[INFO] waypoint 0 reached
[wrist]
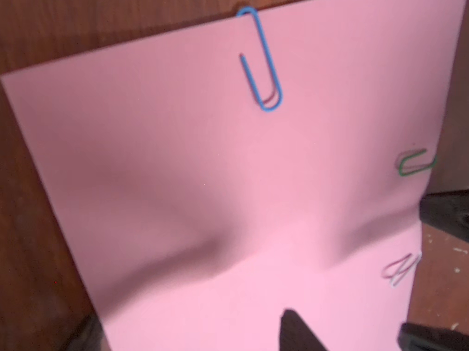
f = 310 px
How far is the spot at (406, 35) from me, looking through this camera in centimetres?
11.4
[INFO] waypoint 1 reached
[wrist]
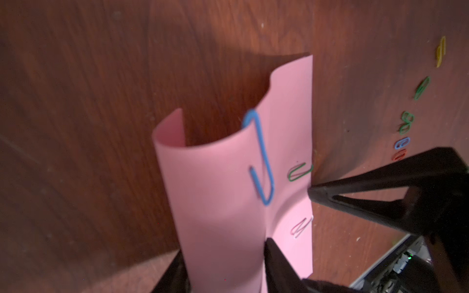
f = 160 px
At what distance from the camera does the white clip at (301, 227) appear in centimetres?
14.2
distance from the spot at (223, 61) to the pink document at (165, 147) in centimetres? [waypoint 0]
2.7
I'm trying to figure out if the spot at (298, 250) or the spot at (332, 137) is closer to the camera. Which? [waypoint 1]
spot at (332, 137)
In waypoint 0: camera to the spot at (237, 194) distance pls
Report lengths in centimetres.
10.3
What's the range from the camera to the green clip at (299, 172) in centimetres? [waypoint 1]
11.9
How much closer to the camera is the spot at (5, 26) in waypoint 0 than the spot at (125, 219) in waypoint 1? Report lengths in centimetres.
2.3
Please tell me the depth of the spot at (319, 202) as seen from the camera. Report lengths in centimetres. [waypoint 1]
13.1
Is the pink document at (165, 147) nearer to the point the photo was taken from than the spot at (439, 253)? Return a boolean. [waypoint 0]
True
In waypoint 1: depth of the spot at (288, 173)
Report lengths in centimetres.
11.4
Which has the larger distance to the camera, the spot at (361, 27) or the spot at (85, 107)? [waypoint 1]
spot at (361, 27)
